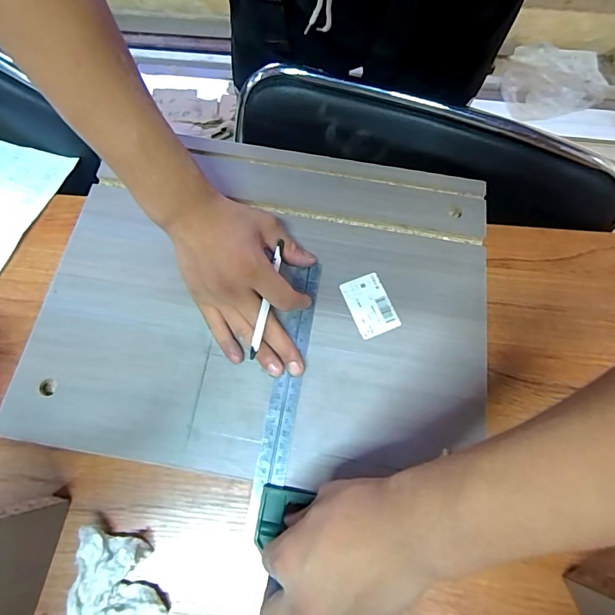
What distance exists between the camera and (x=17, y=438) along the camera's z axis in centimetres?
35.4

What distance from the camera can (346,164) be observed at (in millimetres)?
444

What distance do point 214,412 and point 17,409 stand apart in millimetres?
167

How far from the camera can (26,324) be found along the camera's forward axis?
0.400 metres

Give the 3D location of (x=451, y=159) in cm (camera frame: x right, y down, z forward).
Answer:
(16.2, -16.8, 45.8)

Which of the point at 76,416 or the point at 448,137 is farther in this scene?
the point at 448,137

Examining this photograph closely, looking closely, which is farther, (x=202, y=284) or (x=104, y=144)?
(x=202, y=284)

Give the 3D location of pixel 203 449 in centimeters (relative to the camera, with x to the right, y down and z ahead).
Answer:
(-8.7, 11.6, 35.8)

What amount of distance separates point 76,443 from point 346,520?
0.235m

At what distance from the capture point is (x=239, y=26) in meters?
0.499

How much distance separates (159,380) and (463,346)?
27.8 cm

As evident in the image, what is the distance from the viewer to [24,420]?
0.358m

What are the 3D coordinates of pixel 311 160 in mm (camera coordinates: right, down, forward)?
(4, -164, 446)

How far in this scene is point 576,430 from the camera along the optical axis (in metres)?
0.195

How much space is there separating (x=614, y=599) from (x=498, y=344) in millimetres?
199

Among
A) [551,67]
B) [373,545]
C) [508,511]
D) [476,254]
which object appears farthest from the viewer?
[551,67]

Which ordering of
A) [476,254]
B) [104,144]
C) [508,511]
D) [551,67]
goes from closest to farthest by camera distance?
[508,511], [104,144], [476,254], [551,67]

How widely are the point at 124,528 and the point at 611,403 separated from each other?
35.8cm

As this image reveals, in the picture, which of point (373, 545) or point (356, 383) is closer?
point (373, 545)

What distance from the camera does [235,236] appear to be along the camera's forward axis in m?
0.348

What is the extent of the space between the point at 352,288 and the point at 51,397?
0.287 meters

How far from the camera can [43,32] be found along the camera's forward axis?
0.257 meters

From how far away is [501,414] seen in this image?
0.403 meters
